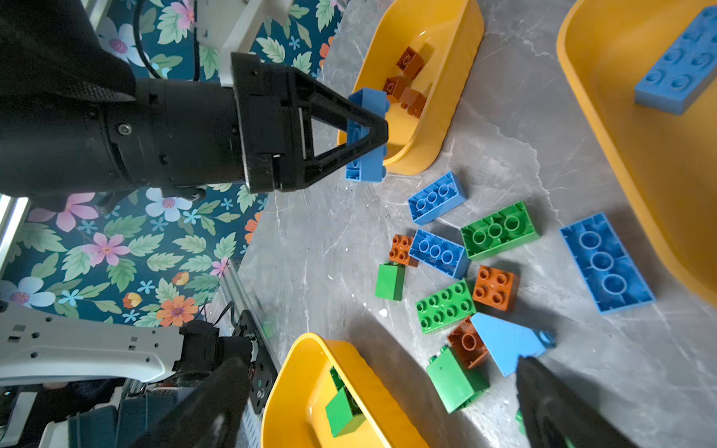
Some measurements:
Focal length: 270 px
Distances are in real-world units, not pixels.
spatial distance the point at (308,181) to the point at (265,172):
1.1 inches
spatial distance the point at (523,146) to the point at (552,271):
4.8 inches
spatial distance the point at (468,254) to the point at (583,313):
3.8 inches
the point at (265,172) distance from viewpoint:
6.1 inches
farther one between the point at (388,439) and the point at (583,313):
the point at (388,439)
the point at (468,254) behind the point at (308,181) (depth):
3.4 inches
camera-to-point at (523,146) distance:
10.5 inches
